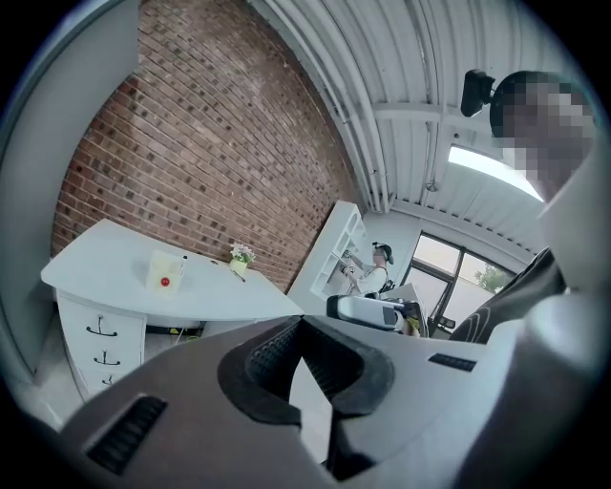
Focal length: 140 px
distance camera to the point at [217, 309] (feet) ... 1.6
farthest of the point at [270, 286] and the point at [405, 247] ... point at [405, 247]
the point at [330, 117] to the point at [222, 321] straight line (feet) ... 6.5
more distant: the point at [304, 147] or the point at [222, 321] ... point at [304, 147]
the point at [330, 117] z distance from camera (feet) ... 4.2
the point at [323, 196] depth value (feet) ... 5.4
